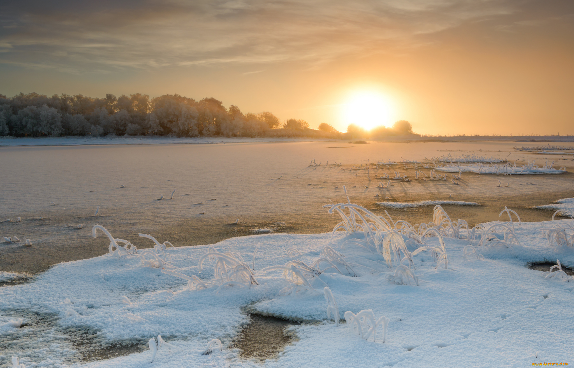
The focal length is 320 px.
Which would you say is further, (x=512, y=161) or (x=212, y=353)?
(x=512, y=161)

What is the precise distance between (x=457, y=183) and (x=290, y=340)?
20.3 ft

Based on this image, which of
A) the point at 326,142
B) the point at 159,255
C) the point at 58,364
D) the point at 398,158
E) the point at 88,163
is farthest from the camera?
the point at 326,142

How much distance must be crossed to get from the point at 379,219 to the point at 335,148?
1912cm

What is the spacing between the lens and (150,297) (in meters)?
1.85

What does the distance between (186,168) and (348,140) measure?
32089mm

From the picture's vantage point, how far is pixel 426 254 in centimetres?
239

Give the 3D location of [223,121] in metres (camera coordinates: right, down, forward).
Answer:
(-7.71, -7.54, 39.12)

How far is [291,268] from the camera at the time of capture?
1.86 meters

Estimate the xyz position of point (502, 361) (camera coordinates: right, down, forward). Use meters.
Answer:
(0.79, 0.65, 1.18)

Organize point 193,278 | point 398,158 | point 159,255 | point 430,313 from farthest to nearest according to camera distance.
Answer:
point 398,158 > point 159,255 > point 193,278 > point 430,313

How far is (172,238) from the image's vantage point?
10.4ft

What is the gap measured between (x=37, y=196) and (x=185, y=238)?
361 centimetres

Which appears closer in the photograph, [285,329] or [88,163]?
[285,329]

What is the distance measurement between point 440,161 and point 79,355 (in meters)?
11.7

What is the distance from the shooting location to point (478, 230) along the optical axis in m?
2.77

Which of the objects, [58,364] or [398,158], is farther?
[398,158]

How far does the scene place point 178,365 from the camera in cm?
124

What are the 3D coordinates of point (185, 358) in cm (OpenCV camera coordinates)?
(-41, 70, 129)

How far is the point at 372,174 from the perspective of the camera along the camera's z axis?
8.05 meters

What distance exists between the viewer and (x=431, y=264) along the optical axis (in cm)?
221

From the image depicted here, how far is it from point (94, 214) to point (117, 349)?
10.5 feet

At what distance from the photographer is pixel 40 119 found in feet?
96.7
